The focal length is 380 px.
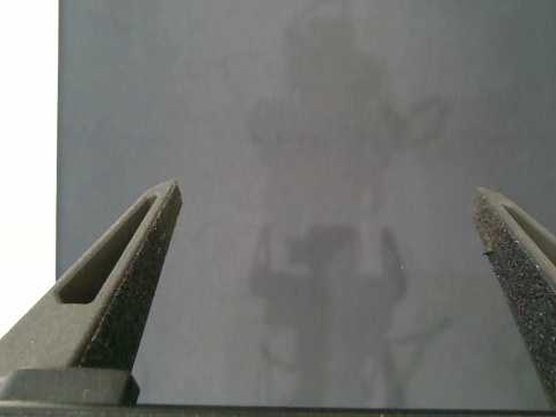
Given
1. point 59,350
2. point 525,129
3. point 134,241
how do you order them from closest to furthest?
1. point 59,350
2. point 134,241
3. point 525,129

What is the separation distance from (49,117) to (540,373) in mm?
423

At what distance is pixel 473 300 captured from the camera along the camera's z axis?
316 mm

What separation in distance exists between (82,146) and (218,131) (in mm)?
133

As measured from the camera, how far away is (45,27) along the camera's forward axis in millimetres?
376

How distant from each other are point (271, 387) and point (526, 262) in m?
0.29

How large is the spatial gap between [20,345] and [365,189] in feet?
0.96

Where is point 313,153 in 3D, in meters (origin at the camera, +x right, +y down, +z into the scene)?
(0.032, -0.050, 0.340)

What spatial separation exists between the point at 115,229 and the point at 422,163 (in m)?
0.29

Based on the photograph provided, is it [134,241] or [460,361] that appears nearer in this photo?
[134,241]

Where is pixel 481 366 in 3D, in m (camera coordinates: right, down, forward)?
(0.175, 0.136, 0.313)

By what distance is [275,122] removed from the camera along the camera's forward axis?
34.6 cm

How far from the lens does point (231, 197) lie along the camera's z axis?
1.144 ft

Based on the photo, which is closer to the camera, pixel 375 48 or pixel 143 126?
pixel 375 48

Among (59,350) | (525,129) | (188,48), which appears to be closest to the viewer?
(59,350)

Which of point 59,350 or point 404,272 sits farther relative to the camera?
point 404,272

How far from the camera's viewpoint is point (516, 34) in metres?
0.32

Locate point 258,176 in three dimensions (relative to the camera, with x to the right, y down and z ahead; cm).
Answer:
(-1.7, -2.9, 34.6)

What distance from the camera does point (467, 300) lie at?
12.48 inches

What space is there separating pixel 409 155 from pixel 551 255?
0.25 meters

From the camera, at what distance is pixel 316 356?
33.4 cm

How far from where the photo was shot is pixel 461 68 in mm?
325

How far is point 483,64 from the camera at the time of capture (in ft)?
1.06
